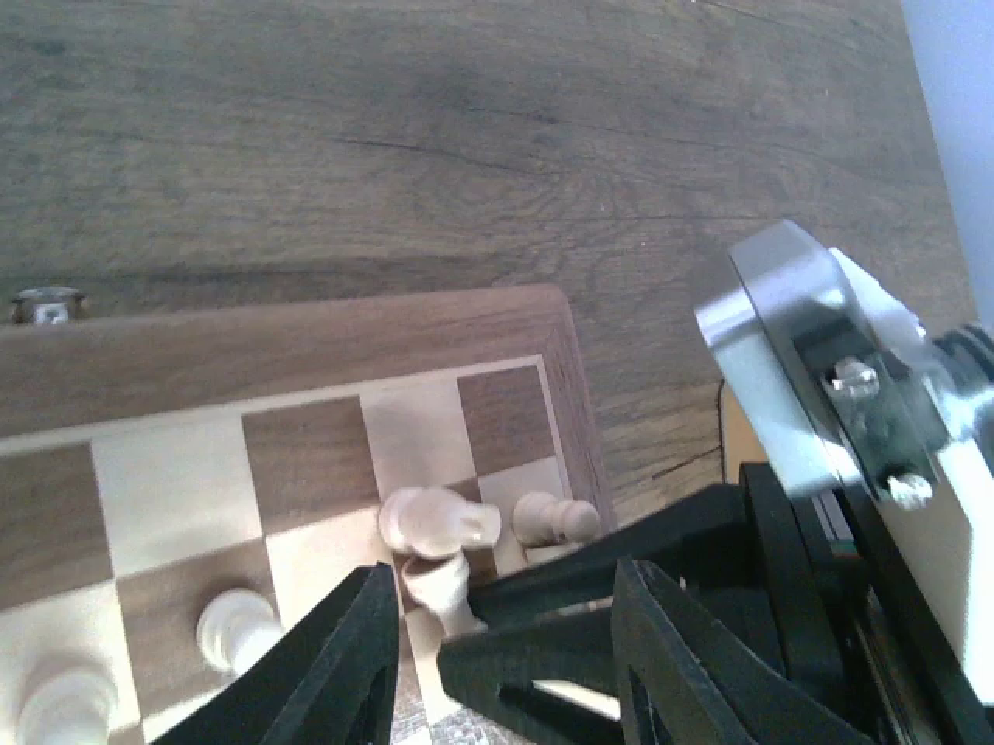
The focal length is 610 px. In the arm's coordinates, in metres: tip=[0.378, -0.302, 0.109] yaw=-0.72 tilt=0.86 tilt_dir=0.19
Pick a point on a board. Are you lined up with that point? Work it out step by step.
Board: pixel (157, 511)
Going straight down, the gripper lands at: (341, 564)
Offset right in the image ≈ -0.042 m
Offset up in the image ≈ 0.013 m
Image right, in the arm's axes = (cos(yaw), sin(yaw)) = (cos(-0.72), sin(-0.72)) = (0.752, -0.659)
Image up, in the arm's axes = (-sin(yaw), cos(yaw)) = (0.659, 0.752)
Move = offset right × image right + offset up × image up = -0.042 × (0.752, -0.659) + 0.013 × (0.659, 0.752) = (-0.023, 0.037) m
Goal = tip + move = (0.378, -0.302) + (-0.023, 0.037) = (0.355, -0.265) m
Length of the move = √((-0.023)² + 0.037²) = 0.044 m
Lined up (within 0.02 m)? 0.044 ≥ 0.02, so no
